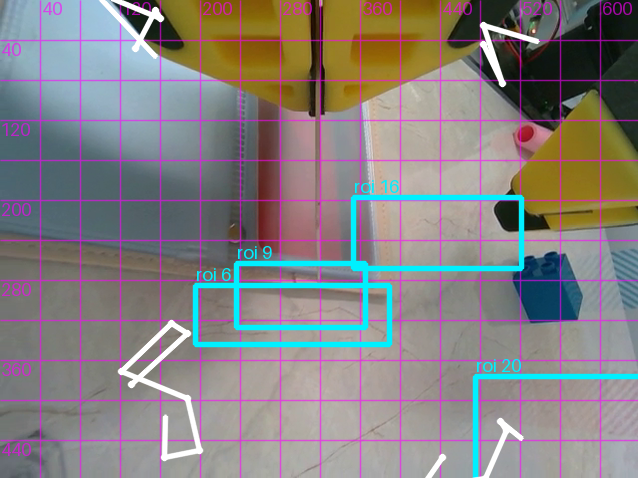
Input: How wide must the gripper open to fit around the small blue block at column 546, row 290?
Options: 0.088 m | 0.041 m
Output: 0.041 m
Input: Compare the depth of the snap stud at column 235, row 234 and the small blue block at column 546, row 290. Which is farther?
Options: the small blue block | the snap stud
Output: the small blue block
